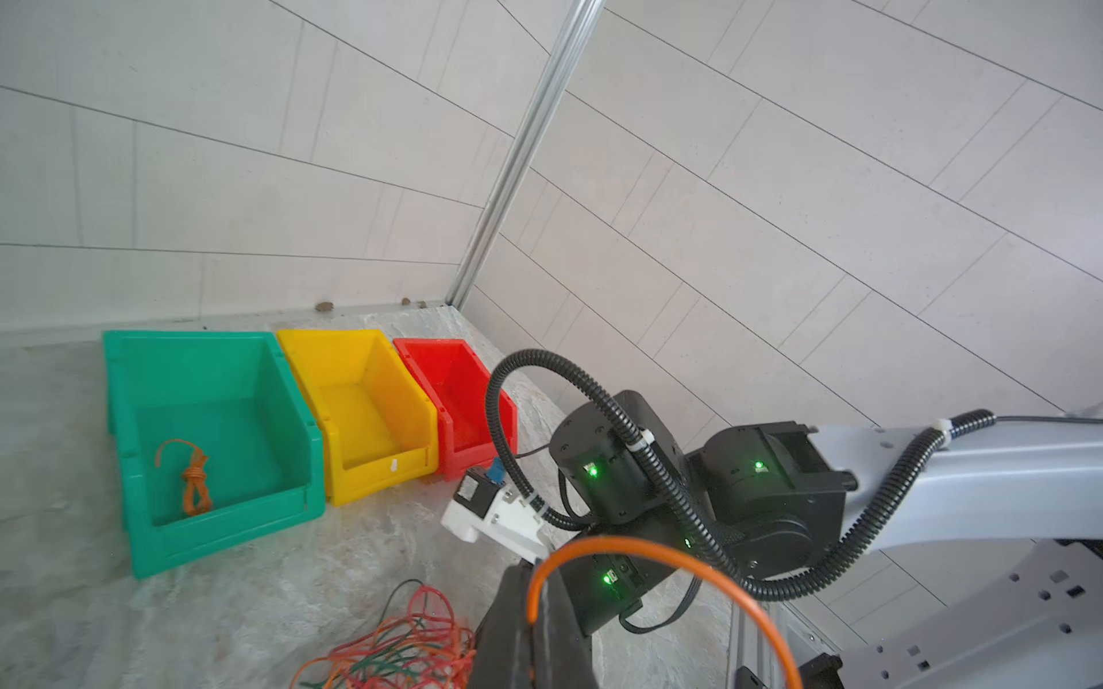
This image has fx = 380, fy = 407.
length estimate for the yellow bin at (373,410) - 0.178 metres
